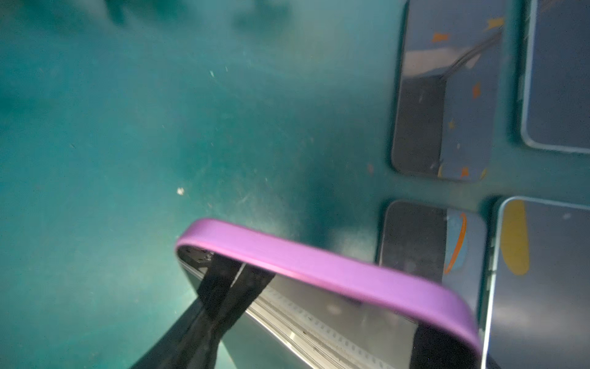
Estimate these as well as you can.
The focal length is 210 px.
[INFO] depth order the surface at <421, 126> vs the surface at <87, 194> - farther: the surface at <87, 194>
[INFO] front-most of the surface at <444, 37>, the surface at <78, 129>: the surface at <444, 37>
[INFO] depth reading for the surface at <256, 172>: 18.1 centimetres
